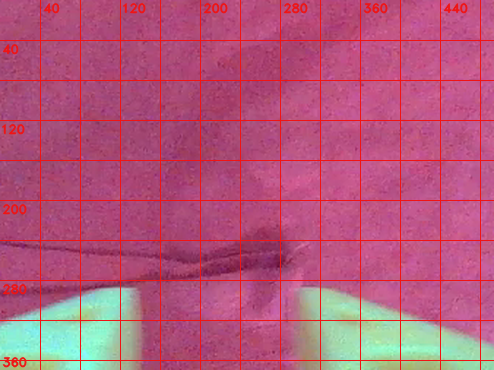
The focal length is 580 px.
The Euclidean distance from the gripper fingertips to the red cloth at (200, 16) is 77 mm.
